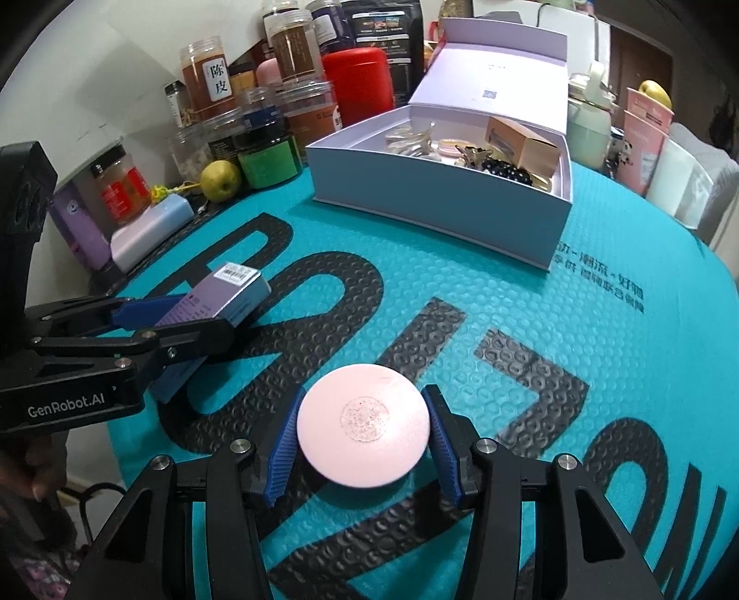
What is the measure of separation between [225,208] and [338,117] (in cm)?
18.7

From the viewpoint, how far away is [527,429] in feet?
0.37

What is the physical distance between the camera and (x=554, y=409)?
0.12 m

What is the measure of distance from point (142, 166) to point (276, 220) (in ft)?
0.97

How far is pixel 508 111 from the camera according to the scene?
0.860 ft

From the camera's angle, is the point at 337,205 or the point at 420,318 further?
the point at 337,205

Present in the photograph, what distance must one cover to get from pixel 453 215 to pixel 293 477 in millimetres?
195

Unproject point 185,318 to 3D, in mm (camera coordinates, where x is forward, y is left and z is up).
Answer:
(140, 101, -2)

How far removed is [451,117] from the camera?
0.31 meters

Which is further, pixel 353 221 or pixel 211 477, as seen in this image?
pixel 353 221

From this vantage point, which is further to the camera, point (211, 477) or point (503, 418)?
point (503, 418)

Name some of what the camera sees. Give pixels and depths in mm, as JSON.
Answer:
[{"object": "case", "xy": [363, 424], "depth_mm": 96}, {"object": "tan carton", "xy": [522, 141], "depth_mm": 199}, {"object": "open lilac box", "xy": [439, 198], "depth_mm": 190}, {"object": "teal mat", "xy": [600, 323], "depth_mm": 141}]

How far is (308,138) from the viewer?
30.3 centimetres

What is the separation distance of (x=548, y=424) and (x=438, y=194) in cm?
16.5

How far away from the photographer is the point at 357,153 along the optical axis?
0.20 meters

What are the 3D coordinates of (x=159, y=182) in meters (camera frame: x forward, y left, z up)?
(0.331, 0.327, 0.213)

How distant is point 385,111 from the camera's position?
32.7 cm

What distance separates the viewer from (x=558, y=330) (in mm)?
144
